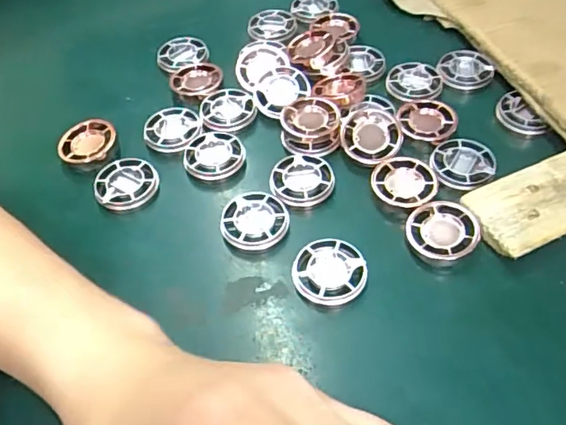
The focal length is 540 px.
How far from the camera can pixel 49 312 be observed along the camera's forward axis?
0.767 feet

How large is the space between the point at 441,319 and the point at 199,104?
0.221 metres

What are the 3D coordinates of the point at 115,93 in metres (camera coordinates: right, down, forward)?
(-0.131, -0.093, 0.421)

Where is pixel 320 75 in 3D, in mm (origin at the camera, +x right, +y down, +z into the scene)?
(27, -100, 392)

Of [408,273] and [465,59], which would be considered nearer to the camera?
[408,273]

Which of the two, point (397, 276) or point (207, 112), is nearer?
point (397, 276)

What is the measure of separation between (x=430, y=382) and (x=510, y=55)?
0.240 metres

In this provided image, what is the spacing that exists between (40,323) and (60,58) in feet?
1.044

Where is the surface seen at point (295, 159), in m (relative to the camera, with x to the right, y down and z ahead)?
(0.008, -0.034, 0.343)

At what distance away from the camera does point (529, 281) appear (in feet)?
0.957

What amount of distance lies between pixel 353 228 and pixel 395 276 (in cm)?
3.9

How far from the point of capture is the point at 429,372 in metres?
0.271

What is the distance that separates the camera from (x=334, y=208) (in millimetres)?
332

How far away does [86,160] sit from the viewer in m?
0.356

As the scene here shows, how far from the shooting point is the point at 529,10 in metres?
0.411

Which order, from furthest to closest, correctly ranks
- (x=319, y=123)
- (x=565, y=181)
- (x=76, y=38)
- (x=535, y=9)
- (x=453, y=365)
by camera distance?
(x=76, y=38)
(x=535, y=9)
(x=319, y=123)
(x=565, y=181)
(x=453, y=365)

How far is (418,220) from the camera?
1.012 feet

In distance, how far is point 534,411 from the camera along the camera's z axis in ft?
0.842

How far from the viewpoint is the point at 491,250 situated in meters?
0.298

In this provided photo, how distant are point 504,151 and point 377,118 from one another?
0.302 feet

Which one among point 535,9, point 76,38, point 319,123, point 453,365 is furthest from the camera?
point 76,38

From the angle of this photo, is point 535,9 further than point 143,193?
Yes

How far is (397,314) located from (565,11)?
28.4 cm
